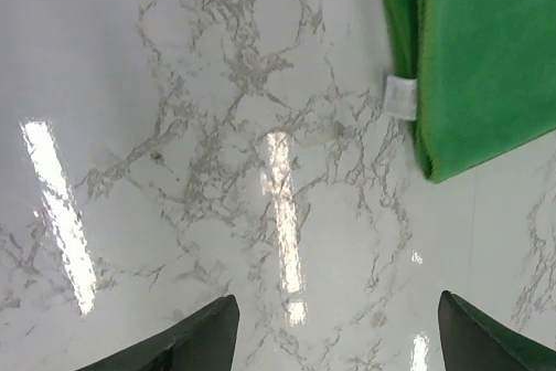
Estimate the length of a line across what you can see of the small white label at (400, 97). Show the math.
Physical size: about 2.3 cm
Edges: (400, 77), (400, 118)
Size in pixels = 118 - 77 = 41 px
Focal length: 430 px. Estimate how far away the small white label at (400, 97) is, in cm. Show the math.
Depth = focal length * physical size / size in pixels = 430 * 2.3 / 41 = 24.1 cm
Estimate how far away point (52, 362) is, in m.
0.225
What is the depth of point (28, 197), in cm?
19.7
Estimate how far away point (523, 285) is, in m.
0.359
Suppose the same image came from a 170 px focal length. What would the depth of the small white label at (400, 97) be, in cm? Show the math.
Depth = focal length * physical size / size in pixels = 170 * 2.3 / 41 = 9.5 cm
